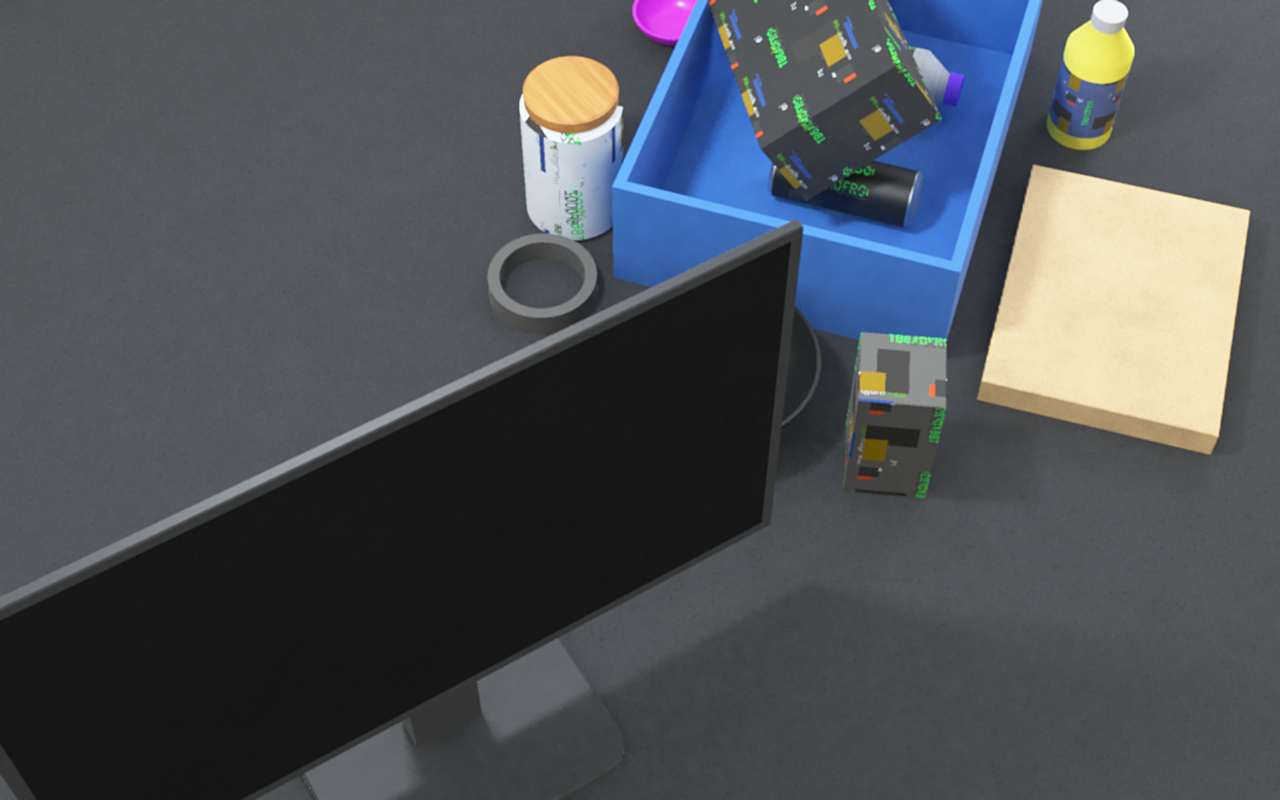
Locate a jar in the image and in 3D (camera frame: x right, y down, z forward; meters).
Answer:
(571, 146), at (-0.059, -0.217, 1.572)

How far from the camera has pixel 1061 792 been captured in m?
1.364

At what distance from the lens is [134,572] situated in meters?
1.008

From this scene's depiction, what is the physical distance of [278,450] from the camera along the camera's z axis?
154.2 centimetres

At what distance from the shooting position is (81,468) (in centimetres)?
153.1

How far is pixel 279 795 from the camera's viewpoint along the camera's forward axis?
1361 mm

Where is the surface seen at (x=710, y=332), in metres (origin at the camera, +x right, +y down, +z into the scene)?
(0.044, -0.042, 1.155)

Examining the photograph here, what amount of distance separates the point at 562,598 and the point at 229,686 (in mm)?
259

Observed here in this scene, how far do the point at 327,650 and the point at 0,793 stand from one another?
353mm

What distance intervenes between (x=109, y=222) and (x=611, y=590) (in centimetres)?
65.7

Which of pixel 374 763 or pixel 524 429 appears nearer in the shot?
pixel 524 429

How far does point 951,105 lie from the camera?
69.87 inches

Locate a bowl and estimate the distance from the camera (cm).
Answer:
(662, 18), 184.4 cm

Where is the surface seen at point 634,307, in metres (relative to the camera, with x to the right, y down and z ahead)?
(-0.003, -0.055, 1.089)

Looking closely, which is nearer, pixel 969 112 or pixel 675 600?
pixel 675 600

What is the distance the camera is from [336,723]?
125.7 cm

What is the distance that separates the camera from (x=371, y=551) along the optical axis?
1.124 meters

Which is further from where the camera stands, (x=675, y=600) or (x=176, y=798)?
(x=675, y=600)

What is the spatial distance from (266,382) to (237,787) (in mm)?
439
